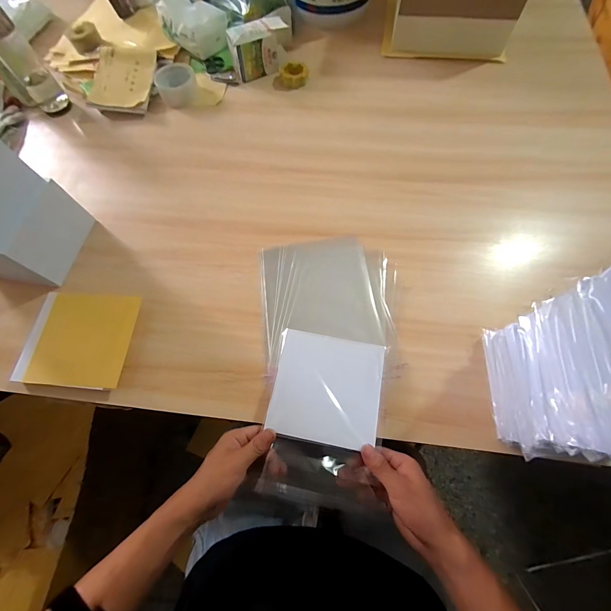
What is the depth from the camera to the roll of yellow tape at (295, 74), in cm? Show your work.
Edge pixels: (278, 75), (308, 75)
Real span across the line of sight ≈ 7.1 cm
Span in the image = 308 - 278 = 30 px
Focal length ≈ 320 px
Distance from the camera = focal length * real span / span in the image = 320 * 7.1 / 30 = 75.7 cm
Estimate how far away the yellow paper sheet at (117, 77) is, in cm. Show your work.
Edge pixels: (92, 81), (153, 81)
Real span across the line of sight ≈ 14.3 cm
Span in the image = 153 - 92 = 61 px
Distance from the camera = focal length * real span / span in the image = 320 * 14.3 / 61 = 75.0 cm
